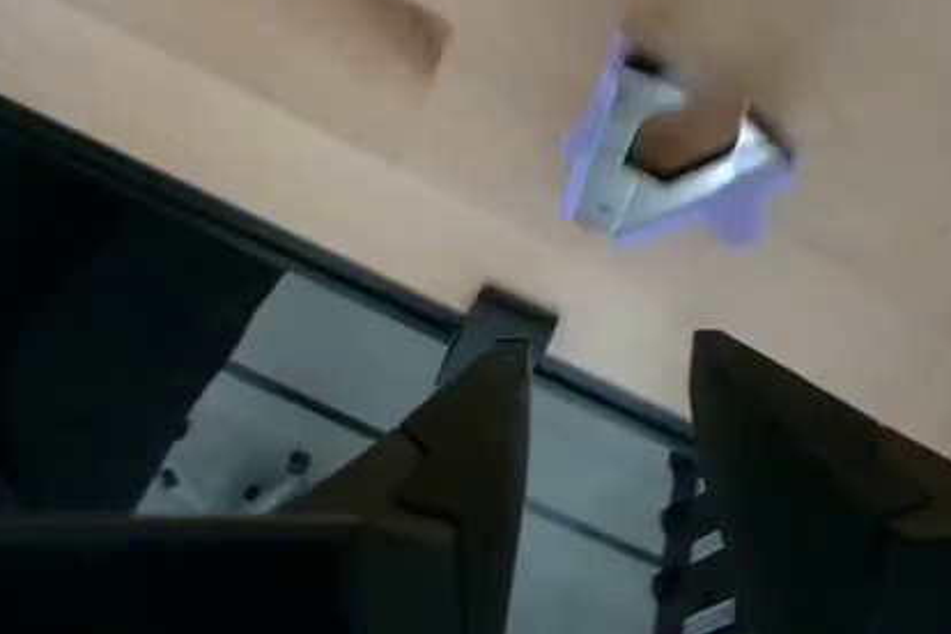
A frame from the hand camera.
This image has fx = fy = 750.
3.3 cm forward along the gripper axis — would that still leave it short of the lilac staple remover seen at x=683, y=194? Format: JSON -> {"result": true}
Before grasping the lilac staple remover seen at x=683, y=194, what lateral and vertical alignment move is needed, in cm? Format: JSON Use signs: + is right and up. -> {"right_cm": 2.2, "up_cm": 0.5}
